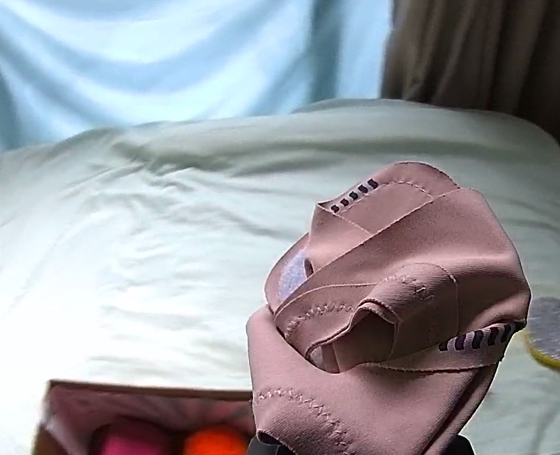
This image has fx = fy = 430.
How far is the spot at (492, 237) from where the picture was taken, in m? 0.103
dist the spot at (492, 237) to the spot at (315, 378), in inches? 2.3
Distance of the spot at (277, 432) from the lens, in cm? 8.9
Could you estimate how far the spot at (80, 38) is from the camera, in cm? 90.2
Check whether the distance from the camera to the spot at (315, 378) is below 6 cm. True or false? False.
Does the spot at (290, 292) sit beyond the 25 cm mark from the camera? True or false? False.
